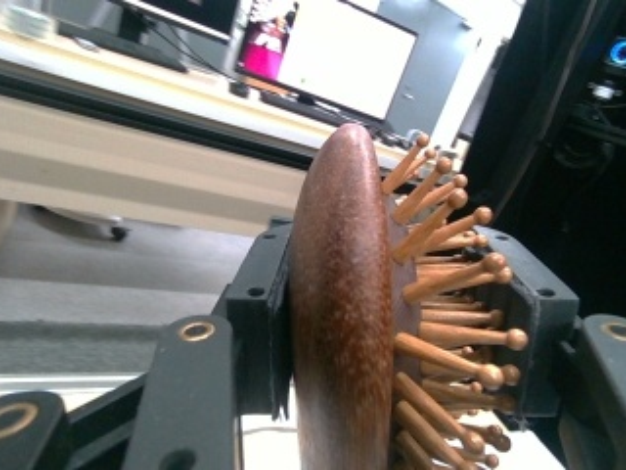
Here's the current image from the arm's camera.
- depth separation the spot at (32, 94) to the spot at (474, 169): 47 cm
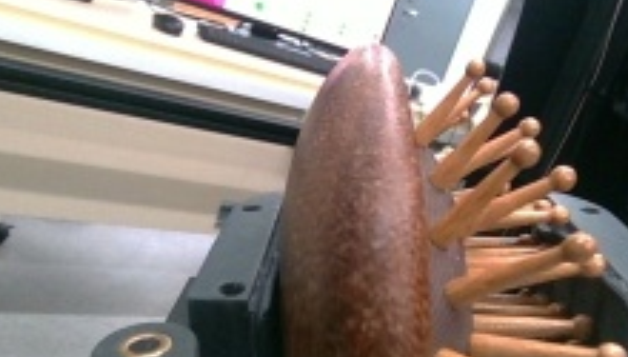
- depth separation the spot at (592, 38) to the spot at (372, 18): 50 cm
